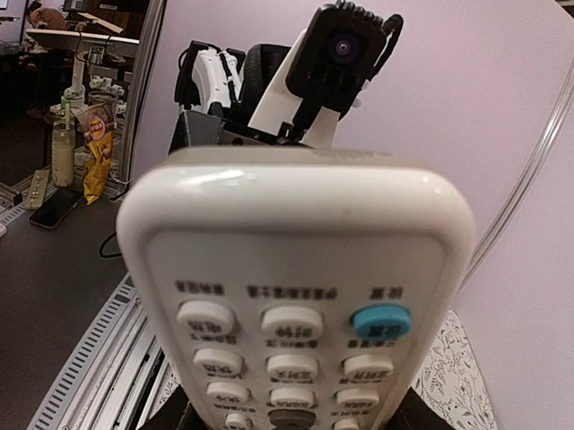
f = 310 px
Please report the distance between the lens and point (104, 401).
0.324 m

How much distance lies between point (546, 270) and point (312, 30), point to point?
0.757 m

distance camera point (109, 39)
0.652 m

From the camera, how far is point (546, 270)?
0.533 m

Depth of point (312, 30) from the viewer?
0.126 m

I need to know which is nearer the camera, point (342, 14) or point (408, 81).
Point (342, 14)

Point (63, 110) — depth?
0.627 m

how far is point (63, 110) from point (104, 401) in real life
0.704 m

